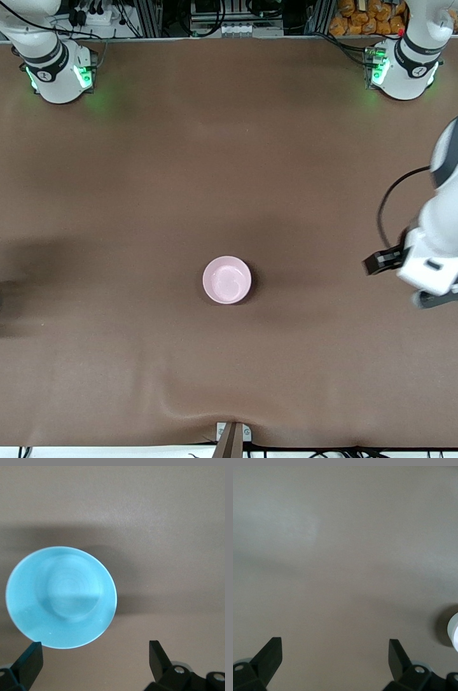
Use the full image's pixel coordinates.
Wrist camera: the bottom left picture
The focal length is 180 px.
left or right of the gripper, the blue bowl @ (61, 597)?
Left.
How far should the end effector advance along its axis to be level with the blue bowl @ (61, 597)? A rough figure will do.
8cm.
